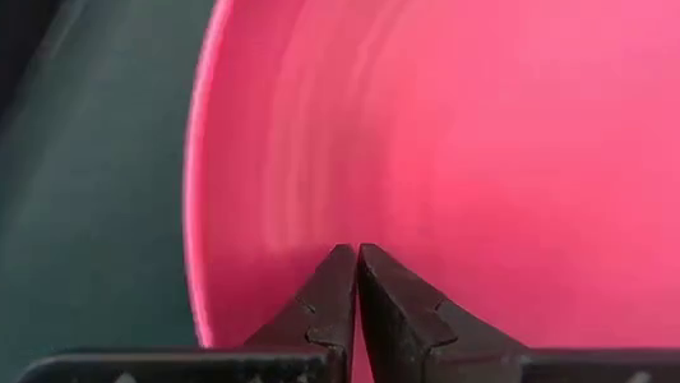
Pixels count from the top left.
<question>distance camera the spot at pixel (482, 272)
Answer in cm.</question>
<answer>11.5 cm from the camera.</answer>
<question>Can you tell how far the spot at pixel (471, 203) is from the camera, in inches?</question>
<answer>Depth: 4.5 in.</answer>
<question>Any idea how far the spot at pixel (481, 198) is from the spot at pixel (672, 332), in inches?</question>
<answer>It's about 2.6 in.</answer>
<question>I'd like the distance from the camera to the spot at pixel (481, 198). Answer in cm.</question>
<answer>That's 11.5 cm.</answer>
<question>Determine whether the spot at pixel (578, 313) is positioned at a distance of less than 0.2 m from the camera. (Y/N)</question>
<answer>Y</answer>
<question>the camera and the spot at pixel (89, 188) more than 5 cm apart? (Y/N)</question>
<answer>Y</answer>
